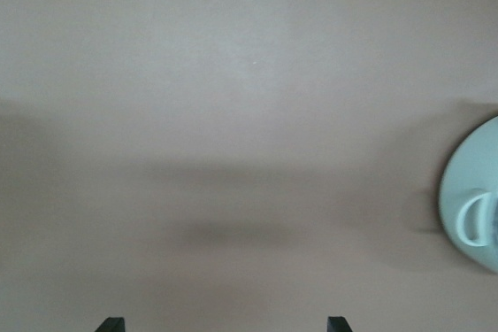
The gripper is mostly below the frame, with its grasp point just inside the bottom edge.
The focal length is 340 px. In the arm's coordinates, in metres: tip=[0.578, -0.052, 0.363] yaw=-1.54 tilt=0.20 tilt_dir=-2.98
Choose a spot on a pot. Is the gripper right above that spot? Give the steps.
Pot: at (479, 199)
Going straight down, the gripper lands at: (234, 168)
Offset right in the picture ≈ 0.301 m
Offset up in the picture ≈ -0.022 m
Picture right, in the arm's axes = (cos(yaw), sin(yaw)) = (cos(-1.54), sin(-1.54)) = (0.031, -1.000)
Picture up, in the arm's axes = (-sin(yaw), cos(yaw)) = (1.000, 0.031)
Move = offset right × picture right + offset up × picture up = 0.301 × (0.031, -1.000) + (-0.022) × (1.000, 0.031) = (-0.013, -0.302) m
Goal = tip + move = (0.578, -0.052) + (-0.013, -0.302) = (0.565, -0.354) m
Length of the move = √((-0.013)² + (-0.302)²) = 0.302 m
Lined up (within 0.02 m)? 0.302 ≥ 0.02, so no
